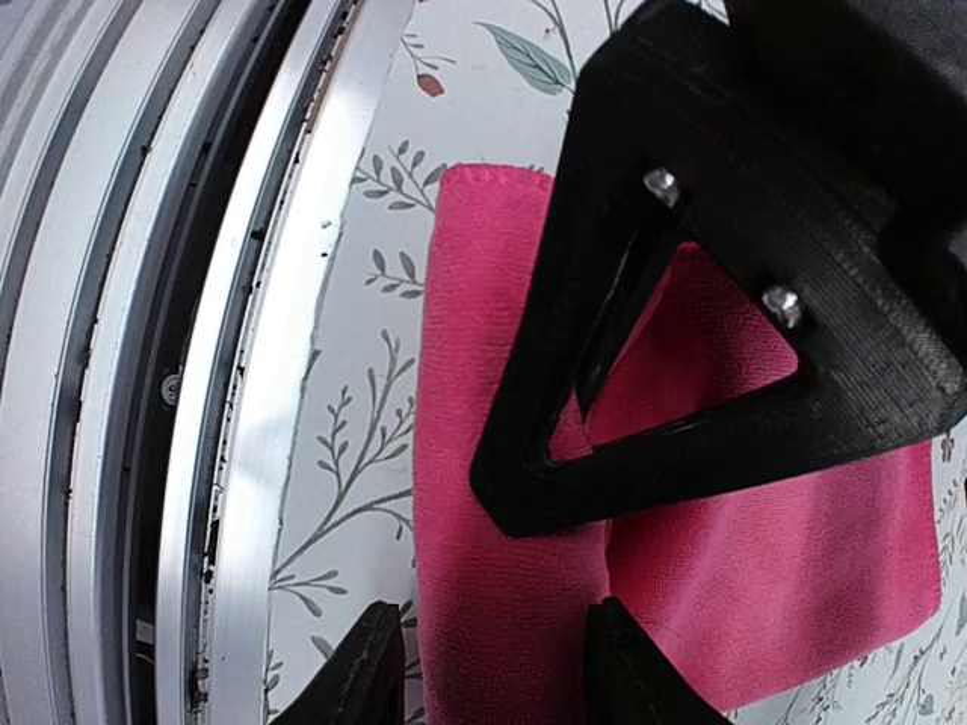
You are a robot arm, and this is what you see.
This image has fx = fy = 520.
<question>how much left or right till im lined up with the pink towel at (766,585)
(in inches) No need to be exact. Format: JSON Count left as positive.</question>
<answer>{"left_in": -3}</answer>
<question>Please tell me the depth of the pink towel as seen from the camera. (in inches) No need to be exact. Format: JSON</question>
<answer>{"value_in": 5}</answer>
